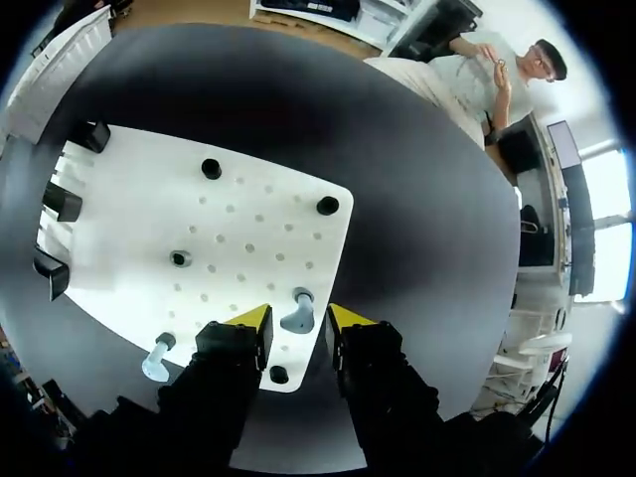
distance from camera to the surface at (x=425, y=246)?
(A) 0.089 meters (B) 0.025 meters (C) 0.047 meters (D) 0.170 meters
=> D
The surface at (x=259, y=211) is how far from the camera?
(A) 0.134 meters (B) 0.206 meters
=> A
What's the z-distance of the surface at (x=296, y=136) from the camera?
(A) 0.151 meters (B) 0.085 meters
=> A
Let me check the distance from the surface at (x=416, y=337) to the surface at (x=259, y=211).
(A) 0.333 meters (B) 0.050 meters (C) 0.177 meters (D) 0.094 meters
=> C
Does the surface at (x=270, y=284) fall at a range of less than 0.055 meters from the camera?
(A) Yes (B) No
=> B
In terms of distance from the camera, by what margin does the surface at (x=416, y=337) exceed the surface at (x=170, y=371)?
(A) 0.081 meters (B) 0.051 meters (C) 0.126 meters
=> B
What depth would a depth sensor at the camera report for the surface at (x=166, y=197)?
(A) 0.056 meters (B) 0.119 meters (C) 0.256 meters (D) 0.026 meters
=> B
